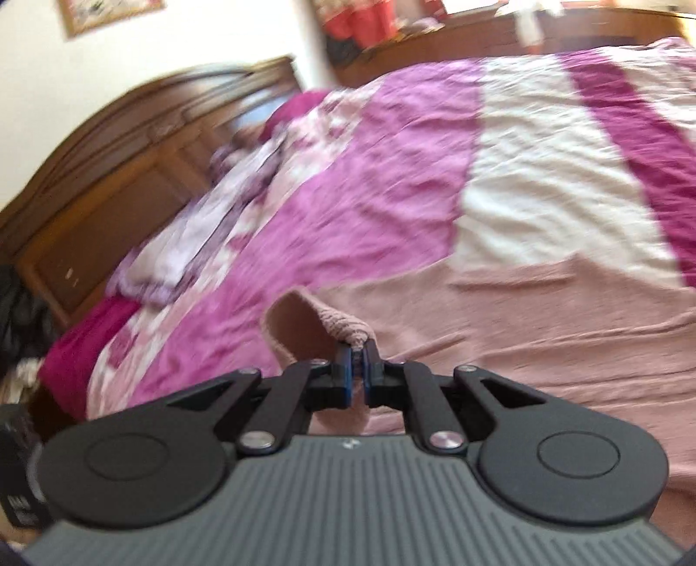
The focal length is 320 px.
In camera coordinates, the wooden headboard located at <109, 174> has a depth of 0.976m.
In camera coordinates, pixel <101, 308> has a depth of 0.652m.
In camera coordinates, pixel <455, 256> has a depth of 0.392m.
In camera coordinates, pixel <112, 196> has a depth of 0.948m.
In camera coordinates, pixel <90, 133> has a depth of 0.887m.
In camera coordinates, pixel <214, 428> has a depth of 0.058m.
